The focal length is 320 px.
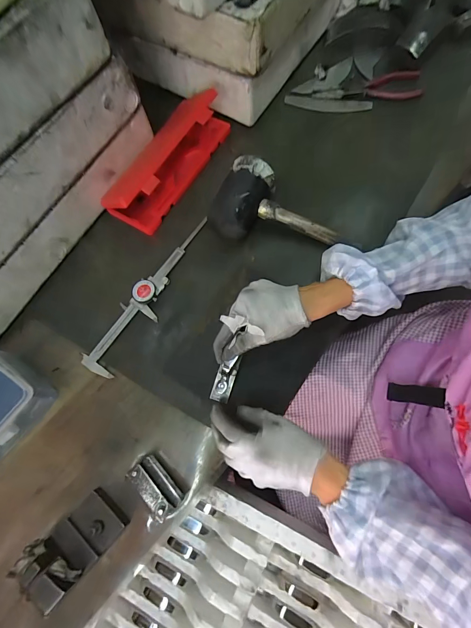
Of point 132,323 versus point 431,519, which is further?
point 132,323

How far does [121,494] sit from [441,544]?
1.209 ft

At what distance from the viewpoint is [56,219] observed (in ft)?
1.589

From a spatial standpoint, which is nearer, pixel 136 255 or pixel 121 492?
pixel 121 492

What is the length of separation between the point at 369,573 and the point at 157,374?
0.345 m

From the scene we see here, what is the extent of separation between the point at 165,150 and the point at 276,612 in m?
0.705

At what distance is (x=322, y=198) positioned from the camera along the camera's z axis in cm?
57.7

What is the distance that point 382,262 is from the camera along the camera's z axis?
0.370m

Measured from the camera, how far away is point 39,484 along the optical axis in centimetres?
44.6

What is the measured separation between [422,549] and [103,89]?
0.645 meters

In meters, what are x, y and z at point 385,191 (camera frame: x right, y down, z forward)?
(0.268, -0.218, 0.566)

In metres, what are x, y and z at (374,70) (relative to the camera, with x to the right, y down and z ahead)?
(0.272, -0.478, 0.622)

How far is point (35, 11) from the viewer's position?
0.323 meters

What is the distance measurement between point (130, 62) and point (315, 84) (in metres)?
0.354

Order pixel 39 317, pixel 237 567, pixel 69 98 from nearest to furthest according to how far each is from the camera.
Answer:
pixel 69 98 → pixel 237 567 → pixel 39 317

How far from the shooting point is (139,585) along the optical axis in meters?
0.470

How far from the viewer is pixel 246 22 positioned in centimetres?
42.1

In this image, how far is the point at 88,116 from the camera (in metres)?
0.436

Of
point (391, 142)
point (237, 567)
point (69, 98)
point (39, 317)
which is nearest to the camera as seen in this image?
point (69, 98)

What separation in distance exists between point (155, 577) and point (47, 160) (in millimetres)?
607

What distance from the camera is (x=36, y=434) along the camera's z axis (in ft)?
1.522

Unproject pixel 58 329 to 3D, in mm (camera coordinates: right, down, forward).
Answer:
(-284, 24, 507)
